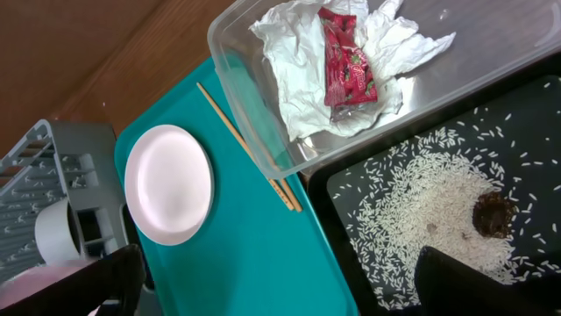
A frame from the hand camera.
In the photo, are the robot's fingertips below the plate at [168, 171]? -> Yes.
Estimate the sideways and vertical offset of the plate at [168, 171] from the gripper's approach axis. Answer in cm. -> The in-plane displacement from the gripper axis to the plate at [168, 171] amounts to 17.8 cm to the left and 14.1 cm down.
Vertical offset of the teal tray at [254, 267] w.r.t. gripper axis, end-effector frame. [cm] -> Shift 23.0 cm down to line up.
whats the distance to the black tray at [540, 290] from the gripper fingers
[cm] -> Around 30.1 cm, I'd say.
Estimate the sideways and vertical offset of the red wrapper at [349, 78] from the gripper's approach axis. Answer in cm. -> Move the gripper 7.2 cm to the right and 2.3 cm up.
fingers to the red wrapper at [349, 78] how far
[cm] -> It's 24.0 cm.
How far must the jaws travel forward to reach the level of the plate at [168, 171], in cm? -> Estimated 33.3 cm.
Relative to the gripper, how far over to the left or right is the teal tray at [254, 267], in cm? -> From here, 3.4 cm to the left.
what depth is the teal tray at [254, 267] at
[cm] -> It's 39.1 cm away.
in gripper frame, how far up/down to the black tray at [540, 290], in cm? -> The up/down offset of the black tray at [540, 290] from the tool axis, in the gripper's own frame, is 14.6 cm down.
